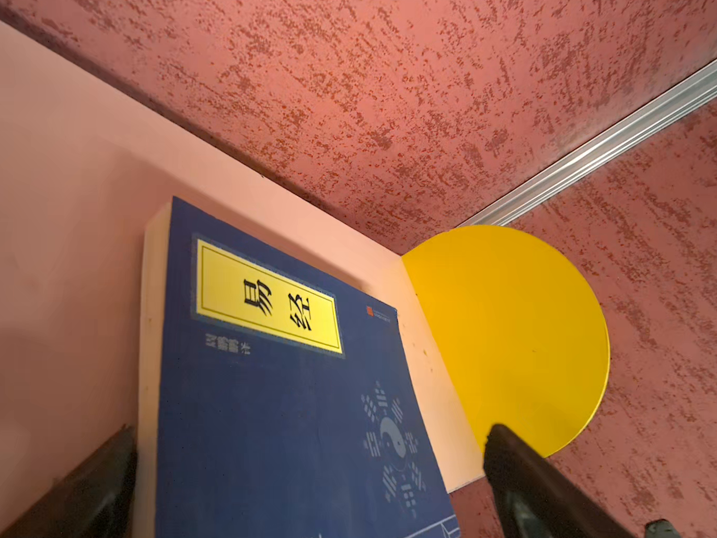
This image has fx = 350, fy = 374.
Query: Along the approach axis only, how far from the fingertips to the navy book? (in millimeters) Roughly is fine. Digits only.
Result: 17
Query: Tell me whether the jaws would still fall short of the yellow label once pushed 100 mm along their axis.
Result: No
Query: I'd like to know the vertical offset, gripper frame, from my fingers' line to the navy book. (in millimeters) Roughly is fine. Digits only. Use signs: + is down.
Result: 34
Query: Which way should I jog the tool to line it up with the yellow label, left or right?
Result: left
